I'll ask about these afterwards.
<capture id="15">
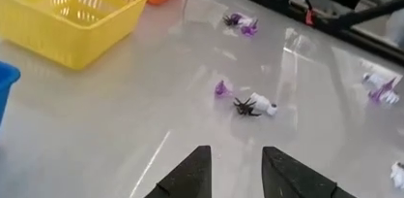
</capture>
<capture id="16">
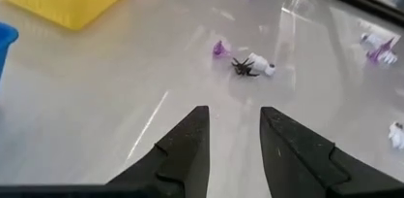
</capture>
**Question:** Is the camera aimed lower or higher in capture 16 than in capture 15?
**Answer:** lower

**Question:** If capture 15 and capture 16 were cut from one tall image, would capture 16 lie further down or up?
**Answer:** down

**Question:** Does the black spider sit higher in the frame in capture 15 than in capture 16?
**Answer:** no

